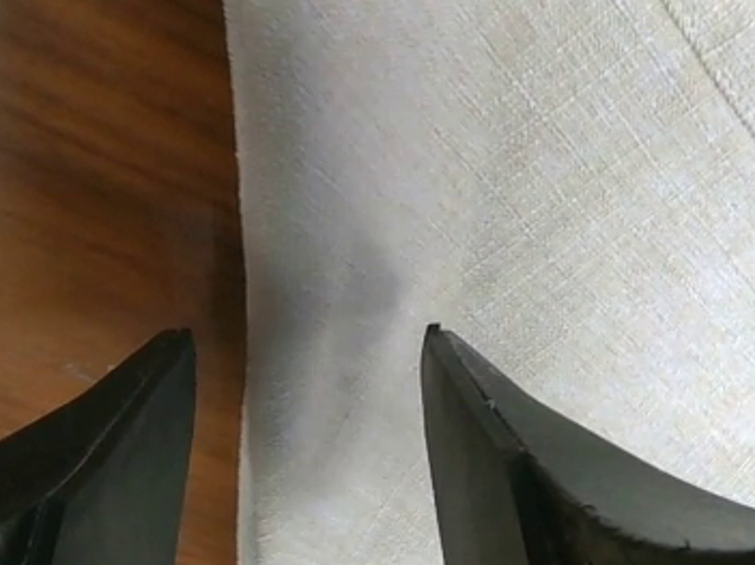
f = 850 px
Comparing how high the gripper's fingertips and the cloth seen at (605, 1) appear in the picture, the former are lower.
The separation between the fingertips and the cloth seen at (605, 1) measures 3.1 inches.
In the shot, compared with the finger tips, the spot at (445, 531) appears lower.
